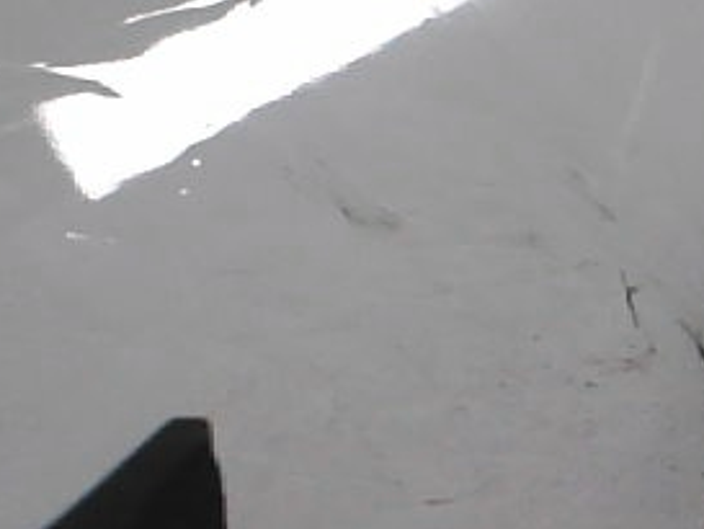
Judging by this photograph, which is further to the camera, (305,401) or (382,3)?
(382,3)

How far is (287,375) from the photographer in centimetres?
22.2

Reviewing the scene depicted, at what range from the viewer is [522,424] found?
0.221 metres

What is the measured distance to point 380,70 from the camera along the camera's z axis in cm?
23.9

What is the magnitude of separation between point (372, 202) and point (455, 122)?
2.2 centimetres

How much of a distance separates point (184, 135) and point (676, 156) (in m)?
0.091

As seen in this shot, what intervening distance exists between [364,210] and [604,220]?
1.74 inches

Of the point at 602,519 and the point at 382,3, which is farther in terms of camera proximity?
the point at 382,3

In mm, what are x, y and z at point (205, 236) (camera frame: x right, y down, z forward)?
(-25, -5, 229)

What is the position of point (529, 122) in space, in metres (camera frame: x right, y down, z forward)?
(0.033, -0.027, 0.237)

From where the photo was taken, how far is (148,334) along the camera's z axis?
0.735 ft

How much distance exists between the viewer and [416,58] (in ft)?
0.787

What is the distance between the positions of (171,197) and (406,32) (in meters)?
0.053

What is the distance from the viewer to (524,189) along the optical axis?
0.764 ft

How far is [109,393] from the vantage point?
8.71 inches

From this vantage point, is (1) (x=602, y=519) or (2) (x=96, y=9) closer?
(1) (x=602, y=519)

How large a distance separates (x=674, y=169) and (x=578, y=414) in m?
0.051

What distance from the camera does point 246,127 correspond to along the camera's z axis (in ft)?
0.771

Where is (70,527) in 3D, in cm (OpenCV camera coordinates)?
(-1.9, 1.8, 9.6)

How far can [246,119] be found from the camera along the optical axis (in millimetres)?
235
